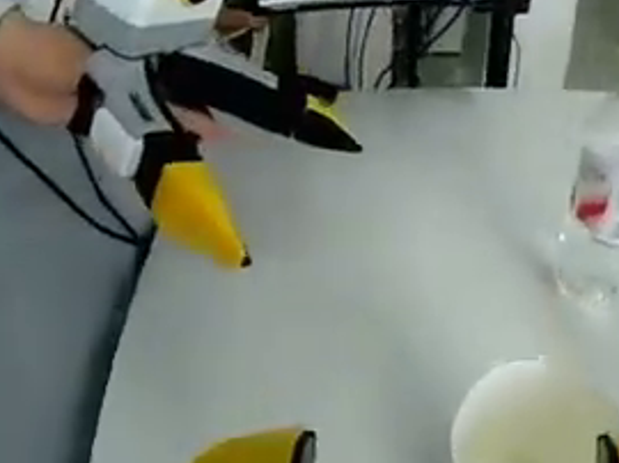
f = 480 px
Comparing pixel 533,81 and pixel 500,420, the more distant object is pixel 533,81.
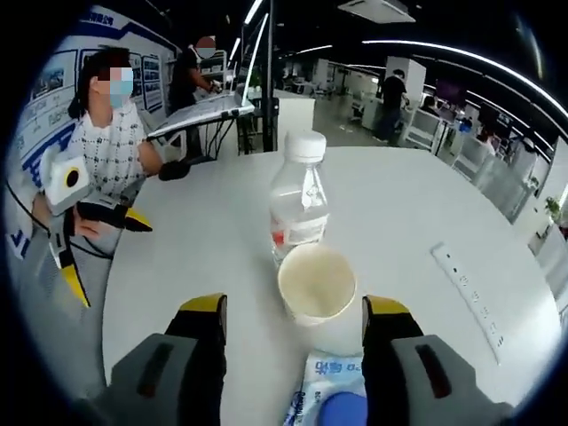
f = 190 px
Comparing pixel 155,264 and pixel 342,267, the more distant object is pixel 155,264.
